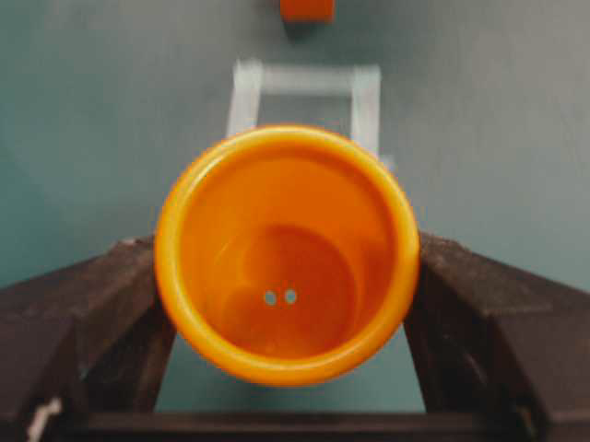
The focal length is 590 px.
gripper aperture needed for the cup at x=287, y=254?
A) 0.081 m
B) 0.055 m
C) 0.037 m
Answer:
B
